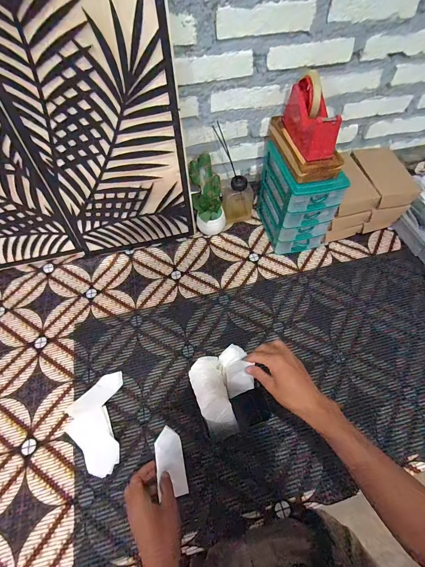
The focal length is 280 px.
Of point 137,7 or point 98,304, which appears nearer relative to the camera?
point 137,7

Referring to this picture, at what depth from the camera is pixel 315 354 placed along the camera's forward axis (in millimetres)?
608

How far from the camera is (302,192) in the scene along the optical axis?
0.604 m

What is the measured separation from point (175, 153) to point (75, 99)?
20.1 centimetres

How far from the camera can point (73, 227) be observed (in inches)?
27.98

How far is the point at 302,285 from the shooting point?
2.324 ft

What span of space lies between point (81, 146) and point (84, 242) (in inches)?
9.66

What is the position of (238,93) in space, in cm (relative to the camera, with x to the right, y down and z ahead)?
(5.7, -40.6, 62.1)

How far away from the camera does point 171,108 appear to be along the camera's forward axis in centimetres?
57.0

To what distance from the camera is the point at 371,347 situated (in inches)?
23.95

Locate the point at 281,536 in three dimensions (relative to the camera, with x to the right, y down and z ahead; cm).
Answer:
(10.1, 37.1, 39.8)

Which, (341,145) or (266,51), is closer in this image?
(266,51)

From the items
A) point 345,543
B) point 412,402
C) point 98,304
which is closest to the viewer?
point 345,543

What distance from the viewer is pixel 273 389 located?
0.439m

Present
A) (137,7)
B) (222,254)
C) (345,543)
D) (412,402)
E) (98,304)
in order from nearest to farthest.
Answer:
(345,543), (137,7), (412,402), (98,304), (222,254)

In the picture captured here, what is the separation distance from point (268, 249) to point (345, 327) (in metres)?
0.282

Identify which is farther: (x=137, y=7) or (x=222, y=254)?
(x=222, y=254)

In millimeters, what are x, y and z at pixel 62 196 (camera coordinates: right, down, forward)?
(-333, -191, 647)

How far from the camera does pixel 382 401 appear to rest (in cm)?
55.0

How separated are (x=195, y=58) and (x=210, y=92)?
6.5 cm

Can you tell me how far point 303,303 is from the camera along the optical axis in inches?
26.85

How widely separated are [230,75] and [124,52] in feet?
0.688

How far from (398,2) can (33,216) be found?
2.839 feet
